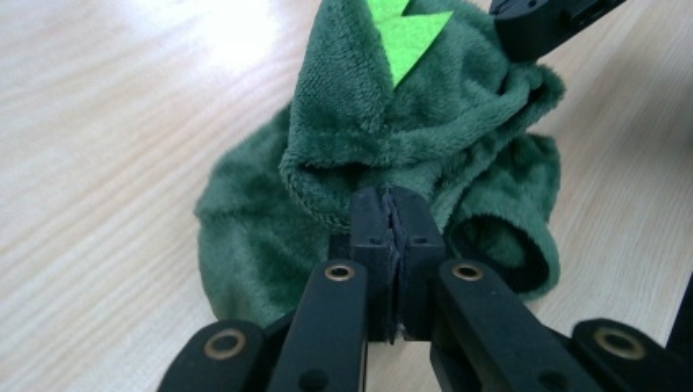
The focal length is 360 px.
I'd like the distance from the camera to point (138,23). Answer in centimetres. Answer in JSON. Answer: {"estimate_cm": 25.3}
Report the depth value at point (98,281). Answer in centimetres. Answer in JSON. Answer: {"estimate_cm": 16.4}
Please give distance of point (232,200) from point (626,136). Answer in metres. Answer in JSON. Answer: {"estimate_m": 0.225}
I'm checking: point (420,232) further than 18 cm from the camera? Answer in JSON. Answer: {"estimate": false}
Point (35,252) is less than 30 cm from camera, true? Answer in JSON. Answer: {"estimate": true}
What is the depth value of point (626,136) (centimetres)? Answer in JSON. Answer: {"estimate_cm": 20.9}
